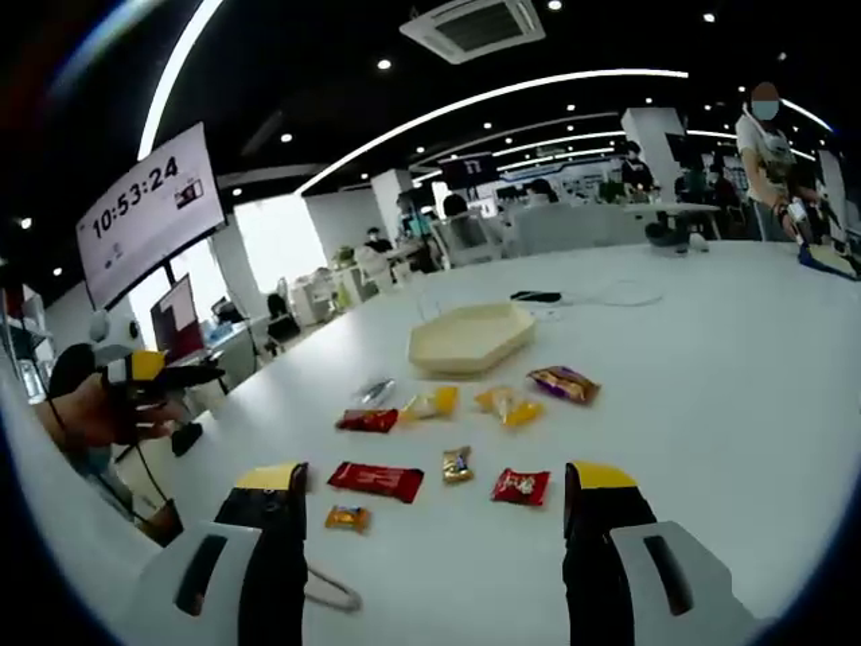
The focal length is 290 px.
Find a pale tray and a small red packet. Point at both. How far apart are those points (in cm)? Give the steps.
Pale tray: pixel (464, 342), depth: about 47.9 cm
Small red packet: pixel (396, 483), depth: about 22.6 cm
Offset in the image plane: about 14.5 cm
Depth offset = 47.9 - 22.6 = 25.3 cm
Straight-line distance = sqrt(offset in the image plane^2 + depth offset^2) = sqrt(14.5^2 + 25.3^2) = 29.2 cm
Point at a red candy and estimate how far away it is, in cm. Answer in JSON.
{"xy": [357, 420], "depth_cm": 33.9}
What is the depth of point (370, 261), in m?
3.530
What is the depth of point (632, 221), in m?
1.880
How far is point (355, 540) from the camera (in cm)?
18.6
